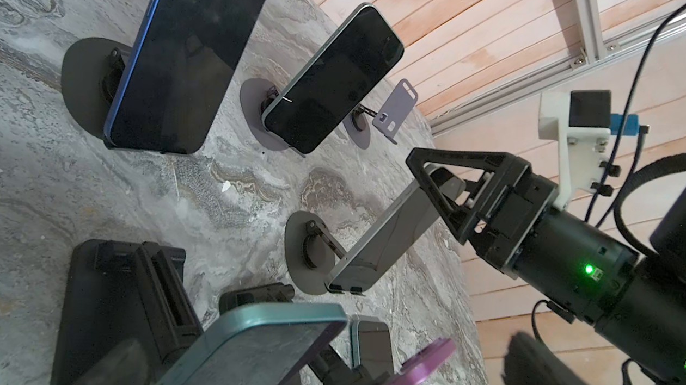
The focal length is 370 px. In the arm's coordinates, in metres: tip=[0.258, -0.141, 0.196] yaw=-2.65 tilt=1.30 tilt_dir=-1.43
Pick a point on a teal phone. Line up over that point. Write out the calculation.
Teal phone: at (241, 353)
Where the gripper would land: (192, 374)
Offset right in the picture ≈ 0.014 m
Offset up in the picture ≈ 0.006 m
Picture right, in the arm's axes = (cos(yaw), sin(yaw)) = (cos(-2.65), sin(-2.65)) = (-0.882, -0.472)
Picture up, in the arm's axes = (-sin(yaw), cos(yaw)) = (0.472, -0.882)
Move = offset right · picture right + offset up · picture up = 0.014 · (-0.882, -0.472) + 0.006 · (0.472, -0.882) = (-0.010, -0.012) m
Target = tip + move = (0.258, -0.141) + (-0.010, -0.012) = (0.248, -0.153) m
Distance to move = √((-0.010)² + (-0.012)²) = 0.016 m
Lined up already (within 0.02 m)? 0.016 < 0.02, so yes
